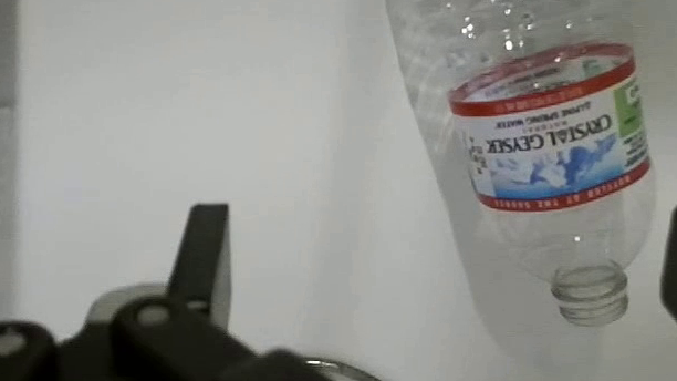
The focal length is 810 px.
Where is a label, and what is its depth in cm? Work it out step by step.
Pixel: (547, 114)
Opposite edges: (467, 150), (640, 111)
Apparent size = √((640 - 467)² + (150 - 111)²) = 177 px
Physical size ≈ 5.8 cm
Distance from the camera = focal length × physical size / apparent size = 810 × 5.8 / 177 = 26.5 cm
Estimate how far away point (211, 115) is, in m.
0.34
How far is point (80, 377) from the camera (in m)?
0.11
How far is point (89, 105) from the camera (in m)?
0.35
